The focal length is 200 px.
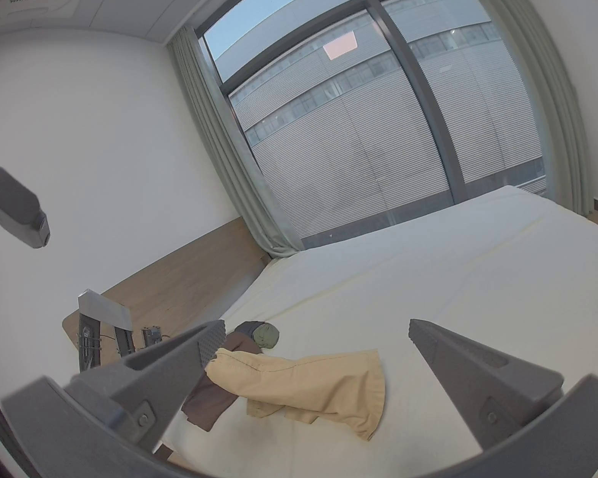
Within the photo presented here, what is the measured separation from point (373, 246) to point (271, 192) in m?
0.895

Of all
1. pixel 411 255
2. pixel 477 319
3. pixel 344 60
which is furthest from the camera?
pixel 344 60

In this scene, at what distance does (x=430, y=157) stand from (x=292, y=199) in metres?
1.115

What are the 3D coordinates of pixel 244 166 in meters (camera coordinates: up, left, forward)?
(0.556, 0.428, 1.464)

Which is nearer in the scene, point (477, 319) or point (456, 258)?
point (477, 319)

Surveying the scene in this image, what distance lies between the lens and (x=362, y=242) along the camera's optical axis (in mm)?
1244

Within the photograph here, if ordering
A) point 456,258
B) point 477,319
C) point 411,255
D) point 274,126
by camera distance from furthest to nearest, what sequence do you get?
point 274,126
point 411,255
point 456,258
point 477,319

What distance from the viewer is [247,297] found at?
1253mm

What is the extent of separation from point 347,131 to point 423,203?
2.524ft

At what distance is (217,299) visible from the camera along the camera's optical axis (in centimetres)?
124.1

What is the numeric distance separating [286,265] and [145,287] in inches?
36.59

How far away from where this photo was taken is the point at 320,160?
1.423 m

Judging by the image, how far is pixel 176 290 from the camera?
1050 millimetres

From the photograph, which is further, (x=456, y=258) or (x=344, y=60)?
(x=344, y=60)

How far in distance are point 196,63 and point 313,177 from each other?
4.896 ft

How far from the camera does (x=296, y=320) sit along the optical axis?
2.702 ft

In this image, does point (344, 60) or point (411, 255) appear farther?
point (344, 60)

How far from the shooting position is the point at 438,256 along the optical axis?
71.7 centimetres

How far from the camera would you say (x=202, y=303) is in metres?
1.149

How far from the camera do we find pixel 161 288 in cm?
98.6

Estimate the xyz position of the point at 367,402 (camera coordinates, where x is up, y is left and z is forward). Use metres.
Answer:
(-0.352, -0.136, 0.341)

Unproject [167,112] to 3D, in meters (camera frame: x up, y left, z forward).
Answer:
(1.005, 1.111, 1.278)

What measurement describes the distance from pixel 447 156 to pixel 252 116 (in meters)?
1.515
